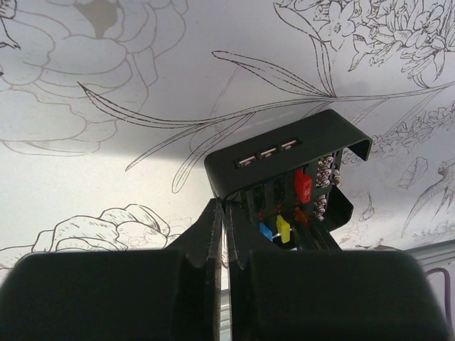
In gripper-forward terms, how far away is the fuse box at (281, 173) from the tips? 0.008 m
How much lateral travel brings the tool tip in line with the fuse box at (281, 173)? Right 0.034 m
